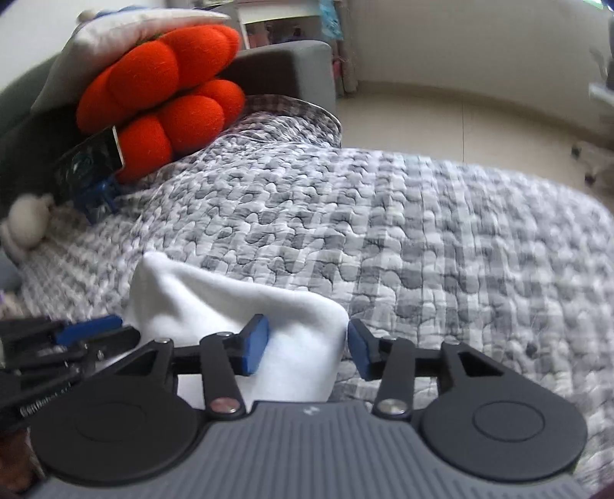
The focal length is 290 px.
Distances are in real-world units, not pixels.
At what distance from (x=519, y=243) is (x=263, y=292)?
8.79 inches

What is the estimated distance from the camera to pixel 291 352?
133 mm

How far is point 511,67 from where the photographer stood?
1.186m

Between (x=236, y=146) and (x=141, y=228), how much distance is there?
219 mm

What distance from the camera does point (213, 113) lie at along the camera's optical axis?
0.440 metres

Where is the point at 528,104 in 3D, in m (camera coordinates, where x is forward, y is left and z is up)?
(1.294, -1.488, 1.013)

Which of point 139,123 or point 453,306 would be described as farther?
point 139,123

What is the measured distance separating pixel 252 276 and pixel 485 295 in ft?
0.608

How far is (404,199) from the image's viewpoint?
0.893 feet

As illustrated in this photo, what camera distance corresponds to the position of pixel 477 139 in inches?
46.65

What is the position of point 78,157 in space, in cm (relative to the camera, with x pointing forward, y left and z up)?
(33.2, 37.5, 15.9)

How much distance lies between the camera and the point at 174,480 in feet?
0.112

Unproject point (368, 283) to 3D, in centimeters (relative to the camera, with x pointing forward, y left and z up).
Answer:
(21.1, -4.5, -2.2)

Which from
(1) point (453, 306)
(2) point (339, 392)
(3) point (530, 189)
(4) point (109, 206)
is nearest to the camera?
(2) point (339, 392)

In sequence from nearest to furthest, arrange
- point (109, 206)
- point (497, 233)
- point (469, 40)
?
point (497, 233) → point (109, 206) → point (469, 40)

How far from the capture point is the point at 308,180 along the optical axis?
1.030 ft

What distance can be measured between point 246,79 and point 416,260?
0.569 m

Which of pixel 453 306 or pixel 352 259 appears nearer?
pixel 453 306

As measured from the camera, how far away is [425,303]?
0.627ft

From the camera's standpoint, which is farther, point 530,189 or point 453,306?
point 530,189

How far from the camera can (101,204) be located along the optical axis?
0.406 metres

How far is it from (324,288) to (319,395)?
3.87 inches

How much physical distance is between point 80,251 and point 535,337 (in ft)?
1.807
